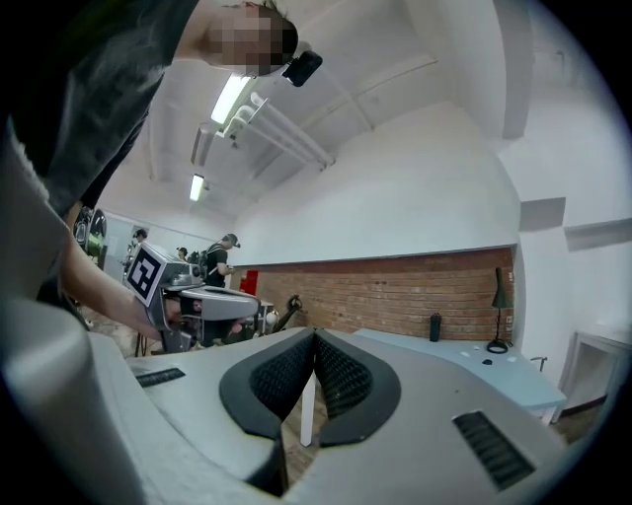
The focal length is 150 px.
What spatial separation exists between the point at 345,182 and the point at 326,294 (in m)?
1.331

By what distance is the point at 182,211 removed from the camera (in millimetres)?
3286

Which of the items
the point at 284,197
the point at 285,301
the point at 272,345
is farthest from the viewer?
the point at 284,197

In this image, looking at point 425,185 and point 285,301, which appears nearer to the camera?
point 425,185

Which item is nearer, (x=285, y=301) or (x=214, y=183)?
(x=285, y=301)

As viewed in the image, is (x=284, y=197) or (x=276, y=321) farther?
(x=284, y=197)

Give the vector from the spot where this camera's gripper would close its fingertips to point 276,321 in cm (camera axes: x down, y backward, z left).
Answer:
(68.7, -148.6, 43.4)

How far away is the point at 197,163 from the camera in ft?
6.091

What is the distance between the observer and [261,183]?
293.5 cm

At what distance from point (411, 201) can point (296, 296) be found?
4.856 feet

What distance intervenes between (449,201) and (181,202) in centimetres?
542.5

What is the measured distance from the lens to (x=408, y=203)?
3.634ft

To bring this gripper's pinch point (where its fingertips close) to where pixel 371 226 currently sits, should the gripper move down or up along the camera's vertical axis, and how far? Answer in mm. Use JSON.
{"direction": "up", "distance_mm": 326}

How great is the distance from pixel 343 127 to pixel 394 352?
2.377 meters

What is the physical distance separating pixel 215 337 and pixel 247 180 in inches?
134.74

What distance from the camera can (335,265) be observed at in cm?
168.3

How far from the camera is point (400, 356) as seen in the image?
67mm

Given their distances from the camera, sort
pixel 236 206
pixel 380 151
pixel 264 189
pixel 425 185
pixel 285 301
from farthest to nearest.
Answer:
1. pixel 236 206
2. pixel 264 189
3. pixel 285 301
4. pixel 380 151
5. pixel 425 185

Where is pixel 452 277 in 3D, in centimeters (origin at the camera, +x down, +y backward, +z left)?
(16.3, -88.5, -103.4)

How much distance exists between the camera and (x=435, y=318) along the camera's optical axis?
84.9cm

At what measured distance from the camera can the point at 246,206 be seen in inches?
151.37

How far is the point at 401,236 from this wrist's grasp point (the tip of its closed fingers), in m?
1.247

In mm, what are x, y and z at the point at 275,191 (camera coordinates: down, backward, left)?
(-1344, -2939, 835)

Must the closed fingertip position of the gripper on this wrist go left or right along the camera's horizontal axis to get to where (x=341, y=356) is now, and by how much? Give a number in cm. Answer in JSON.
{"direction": "right", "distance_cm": 2.3}

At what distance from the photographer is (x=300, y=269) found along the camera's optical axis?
2.088m

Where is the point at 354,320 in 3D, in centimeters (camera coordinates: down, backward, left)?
(63.5, -139.0, -38.6)

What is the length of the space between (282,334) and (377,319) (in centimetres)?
137.8
